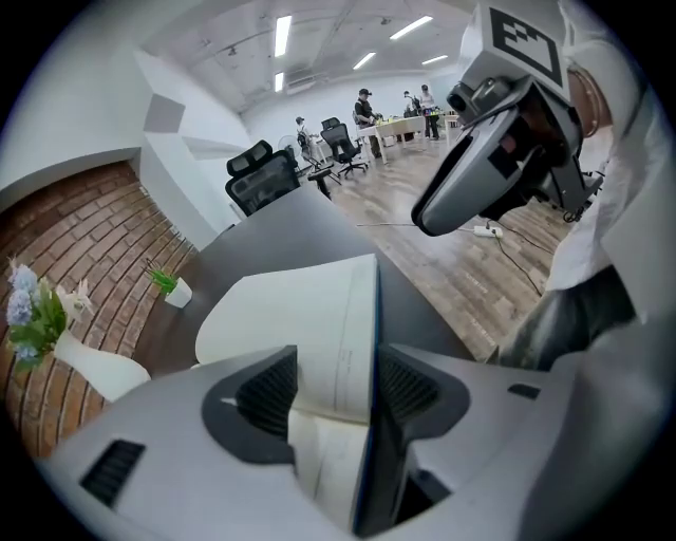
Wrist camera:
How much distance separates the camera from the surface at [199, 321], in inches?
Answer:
Approximately 8.8 in
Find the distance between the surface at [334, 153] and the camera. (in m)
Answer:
Approximately 2.618 m
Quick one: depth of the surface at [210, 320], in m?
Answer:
Approximately 0.186 m
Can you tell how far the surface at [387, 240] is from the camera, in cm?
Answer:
Approximately 134.0 cm
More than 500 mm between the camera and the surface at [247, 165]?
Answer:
Yes
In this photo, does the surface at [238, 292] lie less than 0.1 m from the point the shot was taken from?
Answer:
No
